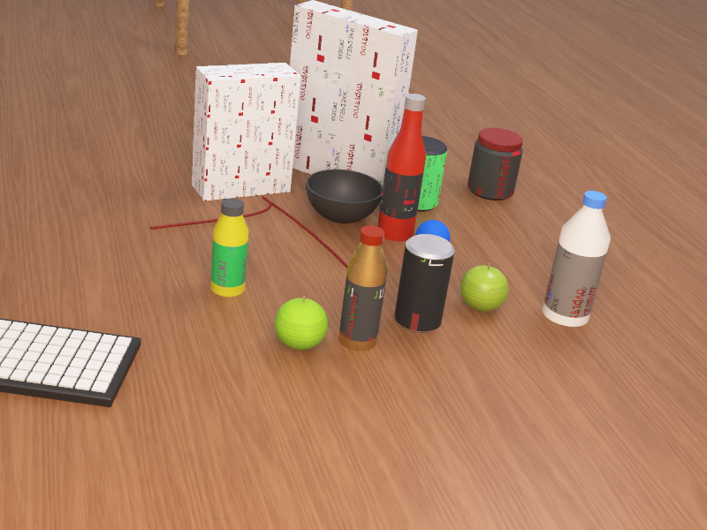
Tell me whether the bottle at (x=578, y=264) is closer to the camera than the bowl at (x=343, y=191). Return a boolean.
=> true
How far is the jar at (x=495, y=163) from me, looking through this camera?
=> 1.7 m
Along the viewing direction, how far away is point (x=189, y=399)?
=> 1.2 m
